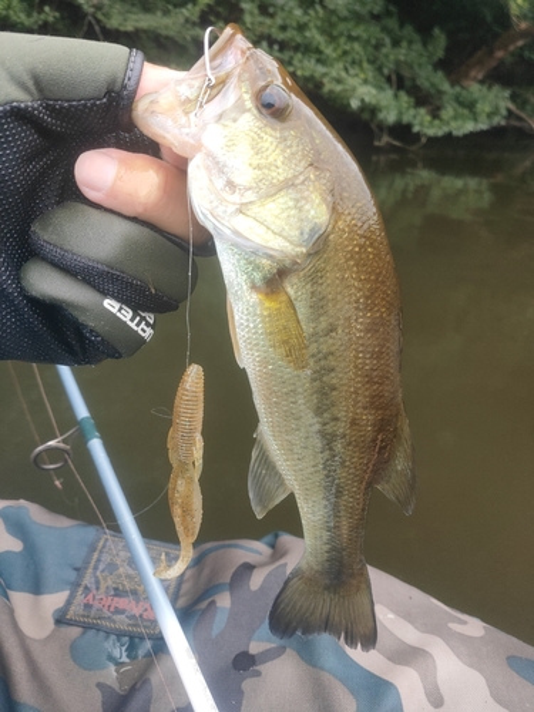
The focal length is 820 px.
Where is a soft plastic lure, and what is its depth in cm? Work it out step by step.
Location: (185, 466)
Opposite edges: (174, 577), (191, 363)
Size in the image = √((191 - 174)² + (577 - 363)²) = 215 px
Real size ≈ 8.6 cm
Distance from the camera = focal length × real size / size in the image = 820 × 8.6 / 215 = 32.8 cm
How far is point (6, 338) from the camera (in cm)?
37.5
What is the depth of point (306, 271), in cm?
32.5
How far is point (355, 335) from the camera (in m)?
0.332
